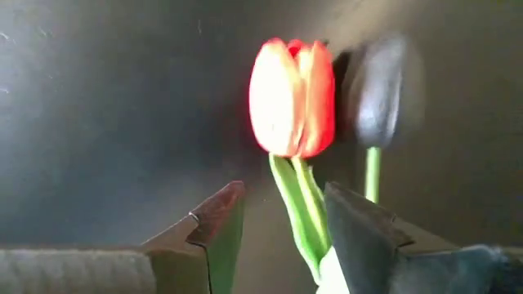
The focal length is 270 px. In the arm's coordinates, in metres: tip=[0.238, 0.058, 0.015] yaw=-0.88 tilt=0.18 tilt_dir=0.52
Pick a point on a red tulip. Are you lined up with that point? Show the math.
Red tulip: at (292, 98)
Spot straight below the gripper: (286, 191)
Offset right in the picture ≈ 0.000 m
Offset up in the picture ≈ 0.040 m
Picture right, in the arm's axes = (cos(yaw), sin(yaw)) = (cos(-0.88), sin(-0.88)) = (0.637, -0.771)
Picture up, in the arm's axes = (-sin(yaw), cos(yaw)) = (0.771, 0.637)
Move = offset right × picture right + offset up × picture up = 0.000 × (0.637, -0.771) + 0.040 × (0.771, 0.637) = (0.031, 0.025) m
Target = tip + move = (0.238, 0.058) + (0.031, 0.025) = (0.269, 0.083) m
Length of the move = √(0.031² + 0.025²) = 0.040 m
Lined up (within 0.02 m)? 0.040 ≥ 0.02, so no
